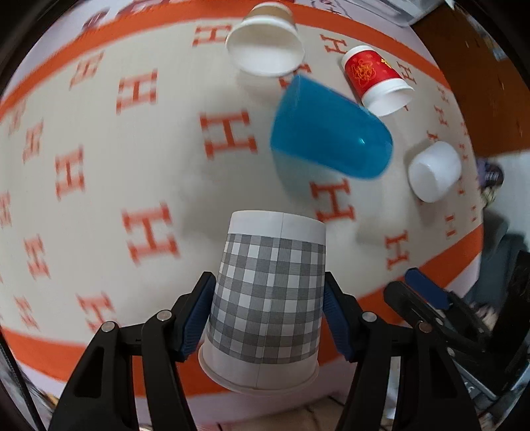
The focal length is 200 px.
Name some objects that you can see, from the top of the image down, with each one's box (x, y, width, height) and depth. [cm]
red paper cup: [342, 45, 72, 72]; 15.0 cm
blue plastic cup: [270, 75, 123, 104]; 12.1 cm

